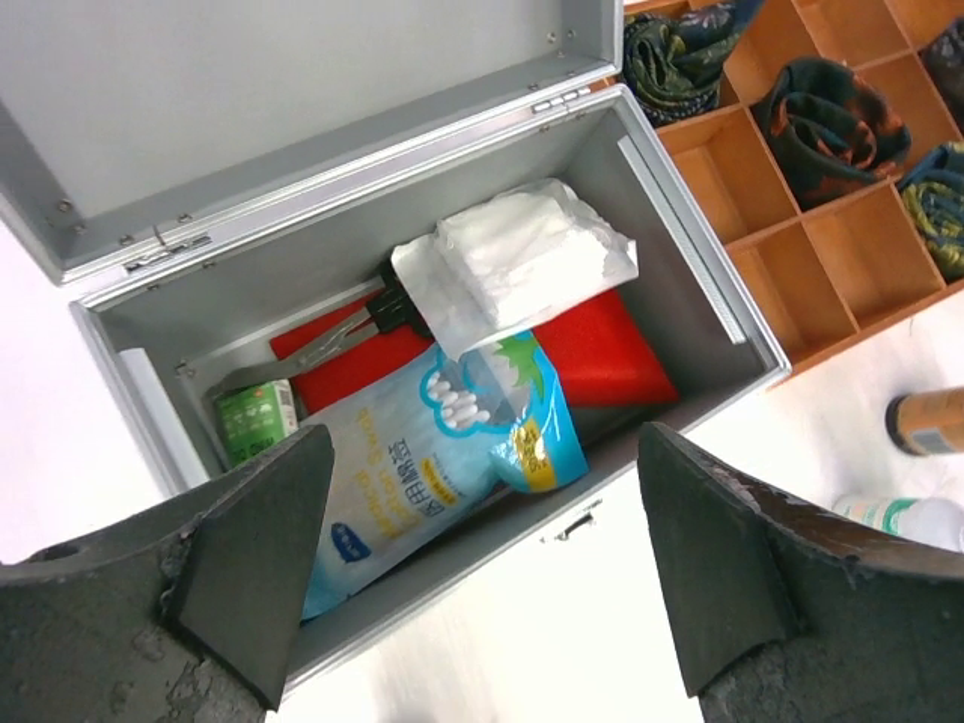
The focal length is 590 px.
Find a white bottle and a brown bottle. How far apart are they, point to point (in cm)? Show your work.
White bottle: pixel (931, 520), depth ≈ 32.6 cm
Brown bottle: pixel (925, 422), depth ≈ 38.7 cm
Difference in the image plane ≈ 6.4 cm
Depth difference = 38.7 − 32.6 = 6.1 cm
Straight-line distance = √(difference in the image plane² + depth difference²) = √(6.4² + 6.1²) = 8.8 cm
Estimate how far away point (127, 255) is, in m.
0.208
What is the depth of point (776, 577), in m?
0.077
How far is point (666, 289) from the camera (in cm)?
30.3
